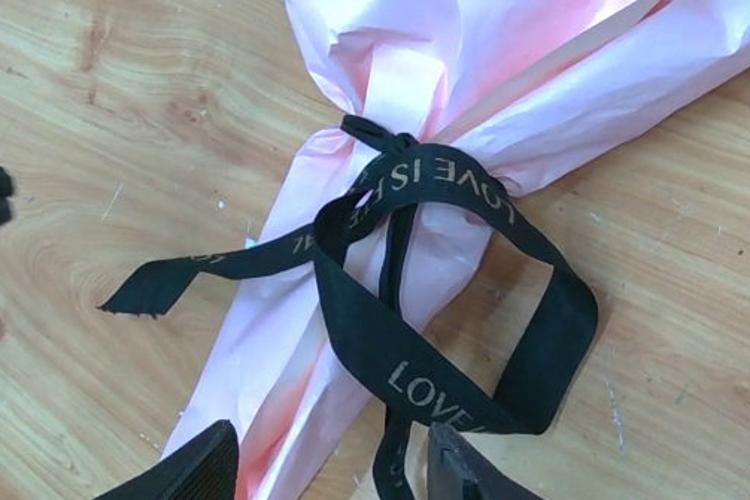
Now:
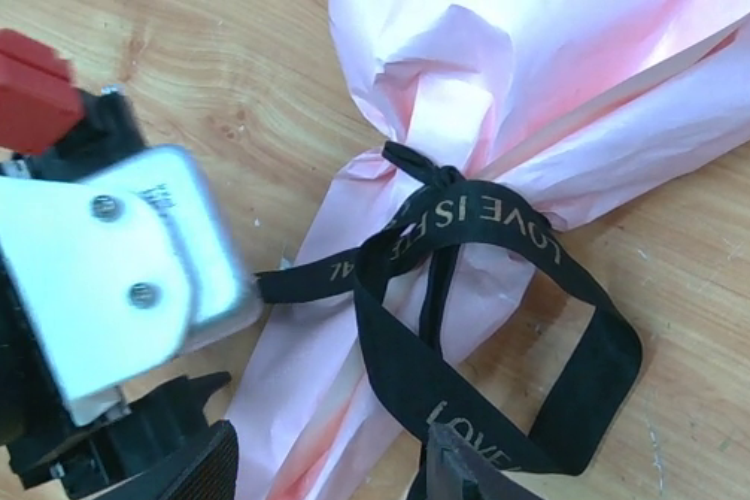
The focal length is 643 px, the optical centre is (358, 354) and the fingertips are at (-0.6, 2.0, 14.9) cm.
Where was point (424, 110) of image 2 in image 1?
[379, 81]
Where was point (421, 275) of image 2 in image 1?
[380, 239]
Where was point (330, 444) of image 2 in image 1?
[294, 412]
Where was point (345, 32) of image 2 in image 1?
[299, 6]
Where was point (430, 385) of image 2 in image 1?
[392, 348]
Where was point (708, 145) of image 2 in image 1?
[653, 105]
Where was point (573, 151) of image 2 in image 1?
[523, 114]
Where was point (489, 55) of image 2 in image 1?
[439, 23]
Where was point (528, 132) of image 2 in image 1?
[479, 96]
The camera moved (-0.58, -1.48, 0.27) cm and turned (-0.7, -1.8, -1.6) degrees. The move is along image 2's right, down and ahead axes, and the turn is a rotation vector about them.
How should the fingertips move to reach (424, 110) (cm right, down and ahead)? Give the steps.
In image 1: (379, 81)
Lens distortion: small
Corrected for the turn = (379, 81) rotated by (0.7, 1.8, 1.6) degrees = (407, 72)
Disparity in y = 72 - 110 = -38 px
Pixels from centre = 72 - 354 = -282 px
Depth = (focal length * move down - pixels from centre * move ahead) / disparity = (643 * (-1.48) - (-282) * 0.27) / (-38) = (-951.64 - (-76.14)) / (-38) = -875.5 / (-38) = 23.0 cm
Right of the camera = (x - centre x) * depth / focal length = (424 - 358) * 23.0 / 643 = 2.4 cm
Down from the camera = (y - centre y) * depth / focal length = (110 - 354) * 23.0 / 643 = -8.7 cm
Offset = (right, down, depth) - fingertips = (2.4, -8.7, 23.0) - (-0.6, 2.0, 14.9) = (3.0, -10.7, 8.1) cm
Between the fingers? no
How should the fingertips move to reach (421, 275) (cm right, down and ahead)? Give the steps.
In image 1: (380, 239)
Lens distortion: small
Corrected for the turn = (380, 239) rotated by (0.7, 1.8, 1.6) degrees = (404, 232)
Disparity in y = 232 - 275 = -43 px
Pixels from centre = 232 - 354 = -122 px
Depth = (focal length * move down - pixels from centre * move ahead) / disparity = (643 * (-1.48) - (-122) * 0.27) / (-43) = (-951.64 - (-32.94)) / (-43) = -918.7 / (-43) = 21.4 cm
Right of the camera = (x - centre x) * depth / focal length = (421 - 358) * 21.4 / 643 = 2.1 cm
Down from the camera = (y - centre y) * depth / focal length = (275 - 354) * 21.4 / 643 = -2.6 cm
Offset = (right, down, depth) - fingertips = (2.1, -2.6, 21.4) - (-0.6, 2.0, 14.9) = (2.7, -4.6, 6.5) cm
Between the fingers? no
